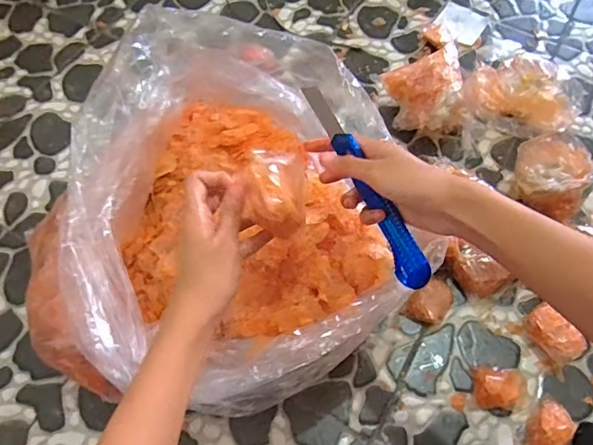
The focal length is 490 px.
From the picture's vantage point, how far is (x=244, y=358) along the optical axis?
1.523 ft

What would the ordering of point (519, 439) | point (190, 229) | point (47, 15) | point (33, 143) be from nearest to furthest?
1. point (190, 229)
2. point (519, 439)
3. point (33, 143)
4. point (47, 15)

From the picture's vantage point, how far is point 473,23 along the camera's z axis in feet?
2.918

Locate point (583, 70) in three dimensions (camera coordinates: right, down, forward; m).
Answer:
(0.522, -0.277, 0.826)

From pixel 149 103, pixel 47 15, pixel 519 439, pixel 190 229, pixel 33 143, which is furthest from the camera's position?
pixel 47 15

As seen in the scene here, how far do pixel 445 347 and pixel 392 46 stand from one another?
551mm

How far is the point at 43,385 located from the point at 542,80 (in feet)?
2.874

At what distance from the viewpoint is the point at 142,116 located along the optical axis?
51.7cm

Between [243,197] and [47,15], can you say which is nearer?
[243,197]

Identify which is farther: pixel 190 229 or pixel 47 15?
pixel 47 15

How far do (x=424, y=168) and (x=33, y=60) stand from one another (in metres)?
0.862

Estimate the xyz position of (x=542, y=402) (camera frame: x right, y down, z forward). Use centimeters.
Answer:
(32.0, 23.4, 59.9)

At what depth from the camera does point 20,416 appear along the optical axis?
0.678 metres

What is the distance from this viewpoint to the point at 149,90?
542 mm

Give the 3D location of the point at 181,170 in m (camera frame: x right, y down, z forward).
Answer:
(-0.131, -0.060, 0.586)

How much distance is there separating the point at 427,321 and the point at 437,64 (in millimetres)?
400

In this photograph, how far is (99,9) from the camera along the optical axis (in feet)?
3.211

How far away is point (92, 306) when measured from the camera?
18.16 inches

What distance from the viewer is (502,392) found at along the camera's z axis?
60.7 cm

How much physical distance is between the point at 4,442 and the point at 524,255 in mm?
679

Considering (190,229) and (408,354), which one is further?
(408,354)

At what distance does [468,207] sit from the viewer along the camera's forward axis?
320 millimetres

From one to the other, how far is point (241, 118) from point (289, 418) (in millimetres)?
394
